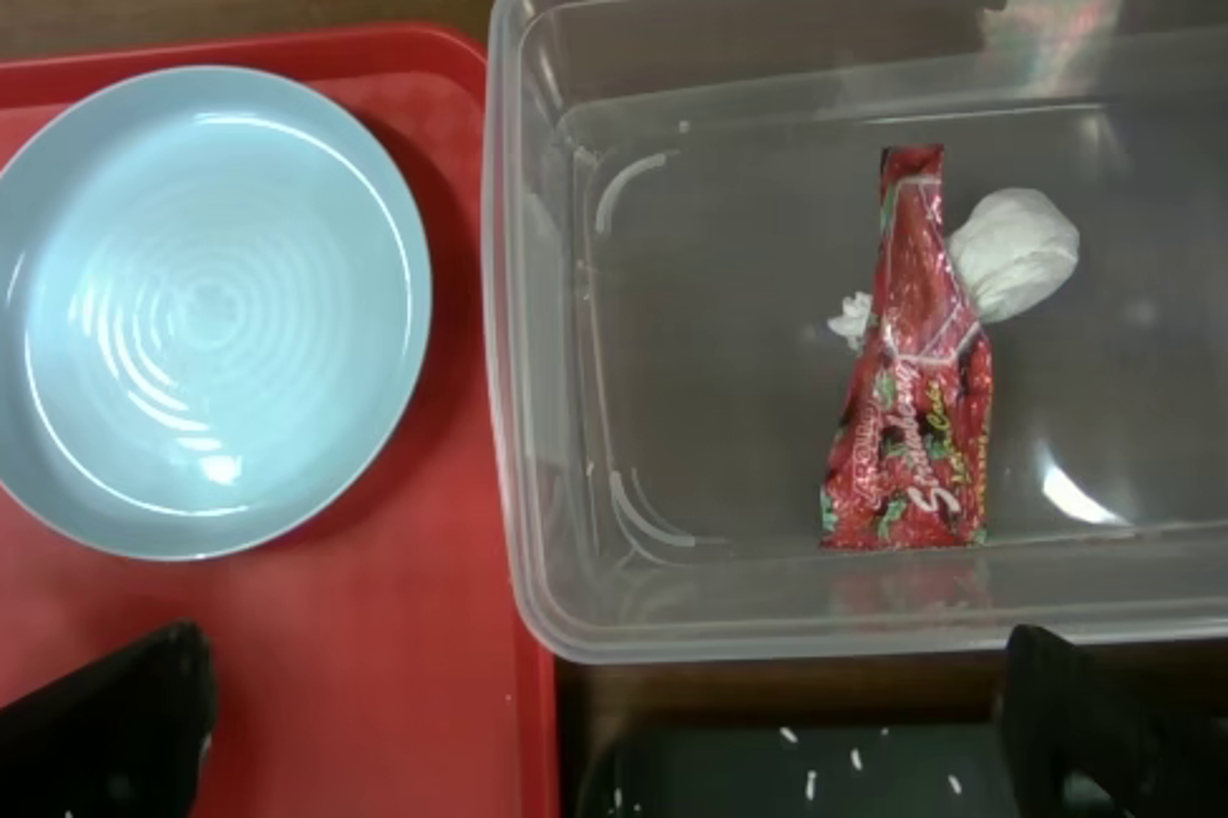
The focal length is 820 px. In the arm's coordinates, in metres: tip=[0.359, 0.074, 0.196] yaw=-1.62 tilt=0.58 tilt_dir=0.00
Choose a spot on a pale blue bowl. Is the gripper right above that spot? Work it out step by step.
Pale blue bowl: pixel (189, 305)
Where the gripper would land: (624, 546)
Error right in the image ~ -0.168 m
Error up in the image ~ 0.091 m
Image right, in the arm's axes = (cos(yaw), sin(yaw)) = (cos(-1.62), sin(-1.62)) = (-0.049, -0.999)
Image up, in the arm's axes = (-sin(yaw), cos(yaw)) = (0.999, -0.049)
Move = error right * image right + error up * image up = -0.168 * (-0.049, -0.999) + 0.091 * (0.999, -0.049) = (0.099, 0.163) m
New position = tip + move = (0.359, 0.074) + (0.099, 0.163) = (0.458, 0.237) m
Distance to move = sqrt(0.099**2 + 0.163**2) = 0.191 m
Lined up (within 0.02 m)? 0.191 >= 0.02, so no
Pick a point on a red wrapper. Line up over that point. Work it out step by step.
Red wrapper: pixel (904, 481)
Where the gripper would land: (624, 546)
Error right in the image ~ 0.094 m
Error up in the image ~ 0.023 m
Image right, in the arm's axes = (cos(yaw), sin(yaw)) = (cos(-1.62), sin(-1.62)) = (-0.049, -0.999)
Image up, in the arm's axes = (-sin(yaw), cos(yaw)) = (0.999, -0.049)
Move = error right * image right + error up * image up = 0.094 * (-0.049, -0.999) + 0.023 * (0.999, -0.049) = (0.018, -0.095) m
New position = tip + move = (0.359, 0.074) + (0.018, -0.095) = (0.377, -0.021) m
Distance to move = sqrt(0.018**2 + (-0.095)**2) = 0.097 m
Lined up before the move (within 0.02 m)? 0.097 >= 0.02, so no
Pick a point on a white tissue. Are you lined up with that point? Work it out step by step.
White tissue: pixel (1017, 240)
Where the gripper would land: (624, 546)
Error right in the image ~ 0.131 m
Error up in the image ~ 0.102 m
Image right, in the arm's axes = (cos(yaw), sin(yaw)) = (cos(-1.62), sin(-1.62)) = (-0.049, -0.999)
Image up, in the arm's axes = (-sin(yaw), cos(yaw)) = (0.999, -0.049)
Move = error right * image right + error up * image up = 0.131 * (-0.049, -0.999) + 0.102 * (0.999, -0.049) = (0.095, -0.136) m
New position = tip + move = (0.359, 0.074) + (0.095, -0.136) = (0.454, -0.062) m
Distance to move = sqrt(0.095**2 + (-0.136)**2) = 0.166 m
Lined up (within 0.02 m)? 0.166 >= 0.02, so no
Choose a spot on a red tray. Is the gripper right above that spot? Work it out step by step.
Red tray: pixel (386, 665)
Where the gripper would land: (624, 546)
Error right in the image ~ -0.085 m
Error up in the image ~ -0.042 m
Image right, in the arm's axes = (cos(yaw), sin(yaw)) = (cos(-1.62), sin(-1.62)) = (-0.049, -0.999)
Image up, in the arm's axes = (-sin(yaw), cos(yaw)) = (0.999, -0.049)
Move = error right * image right + error up * image up = -0.085 * (-0.049, -0.999) + (-0.042) * (0.999, -0.049) = (-0.038, 0.087) m
New position = tip + move = (0.359, 0.074) + (-0.038, 0.087) = (0.321, 0.161) m
Distance to move = sqrt((-0.038)**2 + 0.087**2) = 0.095 m
Lined up (within 0.02 m)? 0.095 >= 0.02, so no
